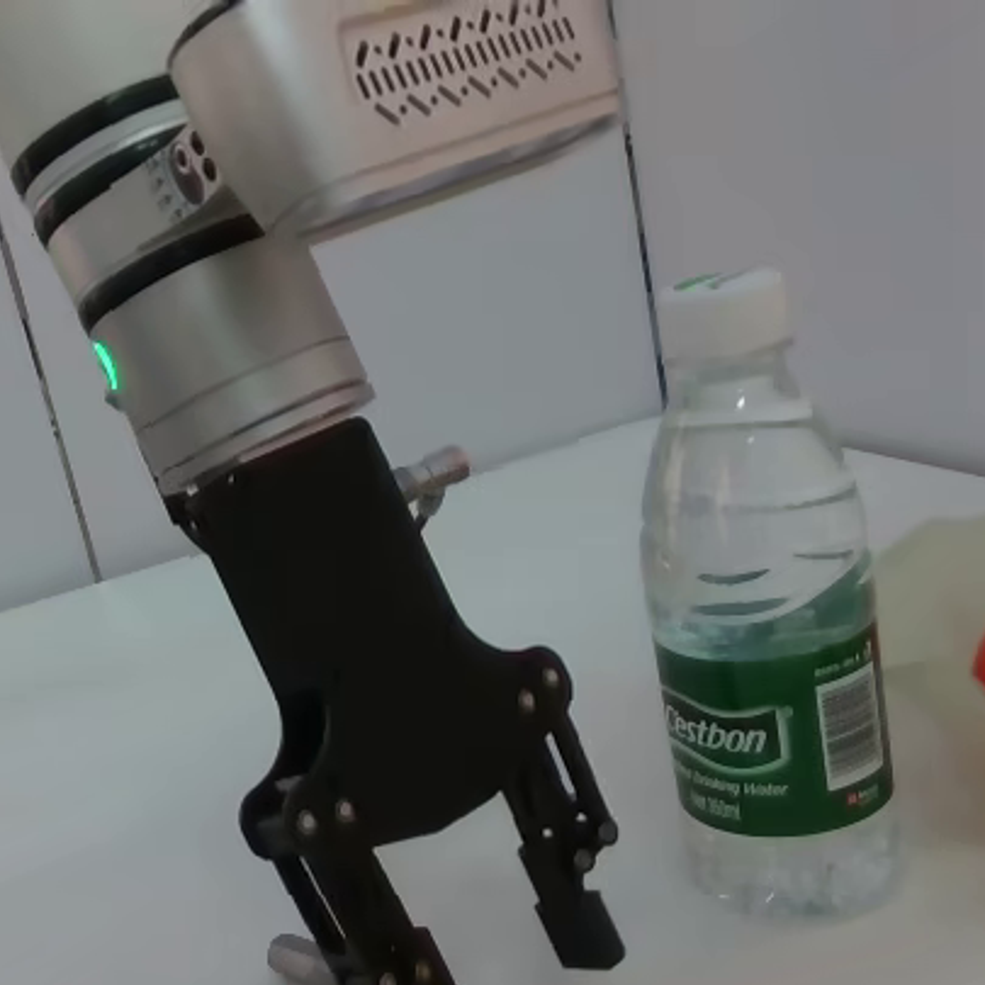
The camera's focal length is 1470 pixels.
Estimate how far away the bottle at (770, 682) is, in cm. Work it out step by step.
True size ≈ 17.6 cm
Opposite edges: (723, 279), (798, 916)
Size in pixels = sqrt((798 - 723)^2 + (916 - 279)^2) = 641 px
Depth = focal length * true size / size in pixels = 1470 * 17.6 / 641 = 40.4 cm
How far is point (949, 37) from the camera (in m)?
0.672
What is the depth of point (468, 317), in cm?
94.8
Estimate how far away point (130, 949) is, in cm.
48.1
